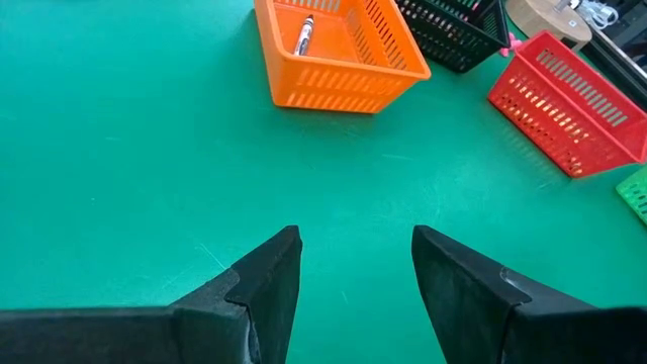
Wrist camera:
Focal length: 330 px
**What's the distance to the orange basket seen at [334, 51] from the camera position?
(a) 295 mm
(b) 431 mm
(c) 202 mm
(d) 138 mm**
(a)

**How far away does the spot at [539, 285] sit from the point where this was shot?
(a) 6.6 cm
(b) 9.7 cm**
(a)

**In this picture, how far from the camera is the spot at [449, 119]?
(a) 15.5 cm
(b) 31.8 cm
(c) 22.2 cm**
(b)

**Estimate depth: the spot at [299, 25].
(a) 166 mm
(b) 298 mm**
(b)

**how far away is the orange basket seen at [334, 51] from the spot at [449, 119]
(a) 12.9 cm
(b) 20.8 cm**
(a)

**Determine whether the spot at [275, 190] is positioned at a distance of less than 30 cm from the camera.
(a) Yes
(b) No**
(a)

